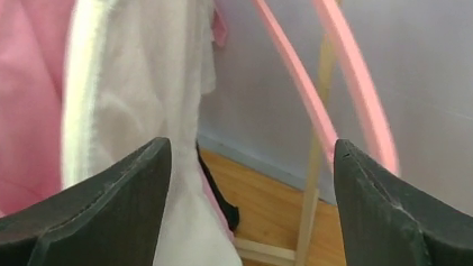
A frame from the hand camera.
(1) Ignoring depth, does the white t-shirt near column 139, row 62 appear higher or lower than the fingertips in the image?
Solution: Higher.
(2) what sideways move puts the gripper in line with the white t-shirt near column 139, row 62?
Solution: 8.0cm left.
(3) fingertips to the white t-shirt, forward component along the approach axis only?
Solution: ~12.3cm.
